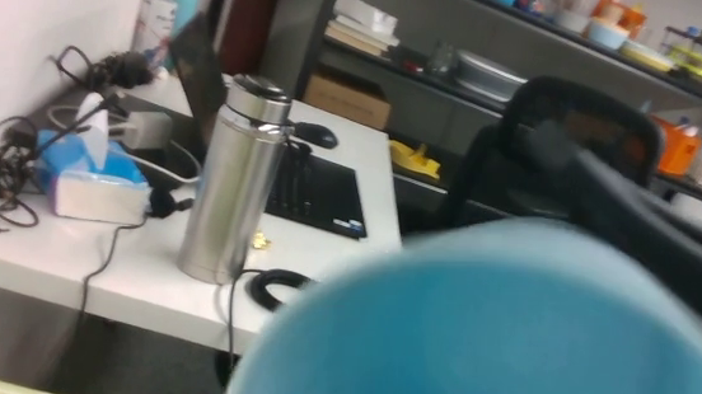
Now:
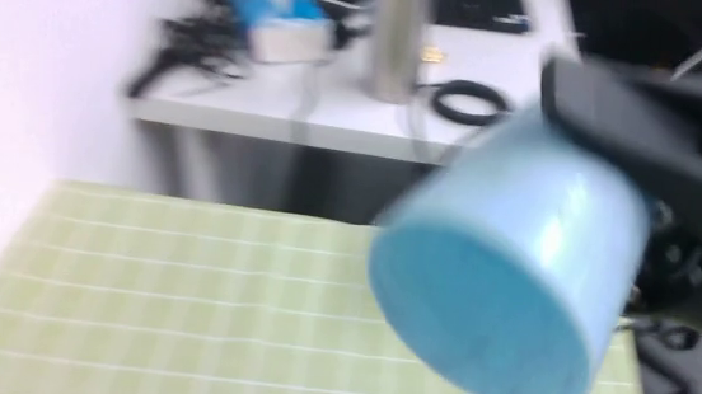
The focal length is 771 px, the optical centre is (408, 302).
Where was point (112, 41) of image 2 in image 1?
out of view
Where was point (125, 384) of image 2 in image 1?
out of view
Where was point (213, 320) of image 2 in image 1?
out of view
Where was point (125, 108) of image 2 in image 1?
out of view
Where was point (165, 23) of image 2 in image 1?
out of view
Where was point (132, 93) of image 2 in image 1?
out of view
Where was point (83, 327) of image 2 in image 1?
out of view
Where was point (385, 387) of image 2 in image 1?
out of view
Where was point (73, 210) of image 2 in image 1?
out of view
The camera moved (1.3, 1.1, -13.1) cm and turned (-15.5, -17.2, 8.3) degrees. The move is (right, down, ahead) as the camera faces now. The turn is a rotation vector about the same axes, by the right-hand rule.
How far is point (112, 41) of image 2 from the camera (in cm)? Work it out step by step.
Same point in image 1: out of view, so can't triangulate
Estimated depth ≈ 83.4 cm
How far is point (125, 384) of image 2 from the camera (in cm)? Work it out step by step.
Same point in image 1: out of view, so can't triangulate
Estimated depth ≈ 61.3 cm
